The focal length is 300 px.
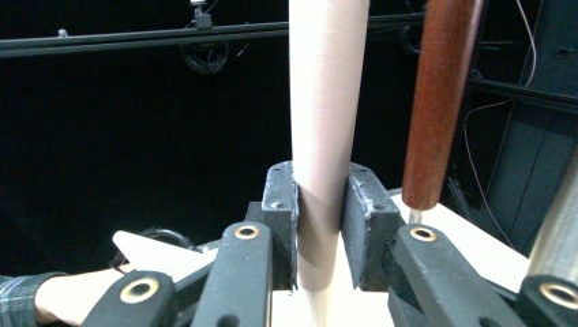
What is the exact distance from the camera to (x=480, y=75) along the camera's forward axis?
122.1cm

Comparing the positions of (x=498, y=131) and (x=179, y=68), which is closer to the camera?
(x=179, y=68)

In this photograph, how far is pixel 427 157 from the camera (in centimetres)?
13.8

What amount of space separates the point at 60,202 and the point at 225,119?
0.607m

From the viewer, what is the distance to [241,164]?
1136 millimetres

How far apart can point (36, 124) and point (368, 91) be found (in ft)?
3.753

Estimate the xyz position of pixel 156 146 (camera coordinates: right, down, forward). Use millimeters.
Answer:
(-450, -57, 1005)

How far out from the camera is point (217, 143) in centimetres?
107.3

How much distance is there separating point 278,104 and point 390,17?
0.506 metres

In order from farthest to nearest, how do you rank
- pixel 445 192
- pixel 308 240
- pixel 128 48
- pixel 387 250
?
pixel 445 192
pixel 128 48
pixel 308 240
pixel 387 250

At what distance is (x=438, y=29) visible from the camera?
0.381 feet

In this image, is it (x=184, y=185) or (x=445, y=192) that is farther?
(x=445, y=192)

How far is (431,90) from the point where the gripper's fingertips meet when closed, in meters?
0.067

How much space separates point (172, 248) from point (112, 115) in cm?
81.8

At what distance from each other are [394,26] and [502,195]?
861 millimetres

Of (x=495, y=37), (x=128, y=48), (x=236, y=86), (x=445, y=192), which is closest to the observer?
(x=128, y=48)

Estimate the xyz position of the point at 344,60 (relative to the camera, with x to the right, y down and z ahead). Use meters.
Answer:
(0.013, -0.025, 0.072)

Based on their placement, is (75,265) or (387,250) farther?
(75,265)

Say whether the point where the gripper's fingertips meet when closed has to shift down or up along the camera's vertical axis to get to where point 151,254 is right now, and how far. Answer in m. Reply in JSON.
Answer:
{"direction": "down", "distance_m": 0.075}

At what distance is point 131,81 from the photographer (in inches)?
35.69

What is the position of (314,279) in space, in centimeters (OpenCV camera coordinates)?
(1.0, 4.7, 11.8)

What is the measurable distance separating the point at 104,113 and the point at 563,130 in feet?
5.040

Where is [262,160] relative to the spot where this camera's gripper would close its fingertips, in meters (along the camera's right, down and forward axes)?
(-0.110, -0.019, 1.045)

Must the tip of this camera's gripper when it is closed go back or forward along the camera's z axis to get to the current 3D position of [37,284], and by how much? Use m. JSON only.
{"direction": "forward", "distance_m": 0.201}

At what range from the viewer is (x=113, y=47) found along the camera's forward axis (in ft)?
2.651

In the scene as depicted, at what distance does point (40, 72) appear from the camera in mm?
824

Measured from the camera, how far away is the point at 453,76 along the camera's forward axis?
12.2 centimetres
